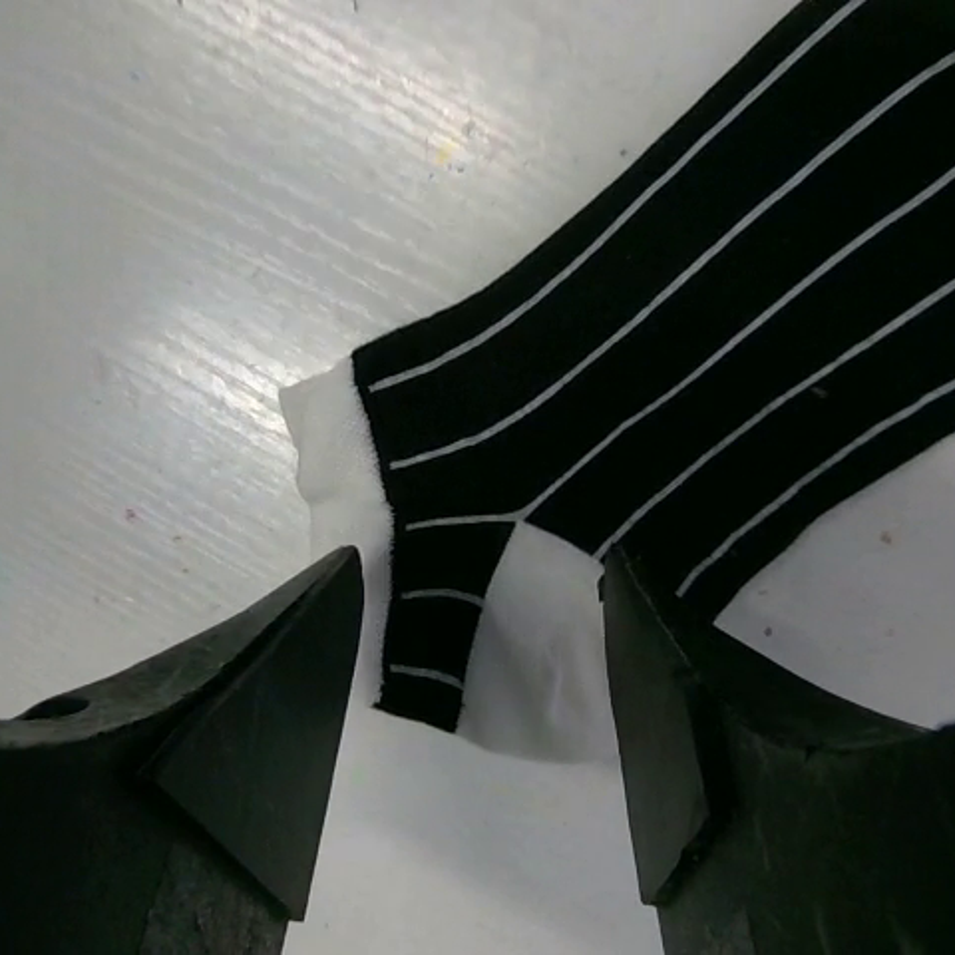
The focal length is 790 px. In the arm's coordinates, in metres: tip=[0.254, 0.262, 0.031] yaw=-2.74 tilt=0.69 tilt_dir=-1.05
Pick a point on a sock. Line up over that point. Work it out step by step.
Sock: at (856, 253)
Spot straight below the gripper: (492, 542)
Offset right in the picture ≈ 0.071 m
Offset up in the picture ≈ 0.059 m
Picture right, in the arm's axes = (cos(yaw), sin(yaw)) = (cos(-2.74), sin(-2.74)) = (-0.920, -0.391)
Picture up, in the arm's axes = (-sin(yaw), cos(yaw)) = (0.391, -0.920)
Move = offset right × picture right + offset up × picture up = 0.071 × (-0.920, -0.391) + 0.059 × (0.391, -0.920) = (-0.042, -0.082) m
Goal = tip + move = (0.254, 0.262) + (-0.042, -0.082) = (0.212, 0.180) m
Distance to move = √((-0.042)² + (-0.082)²) = 0.092 m
Lined up to begin with (within 0.02 m)? 0.092 ≥ 0.02, so no
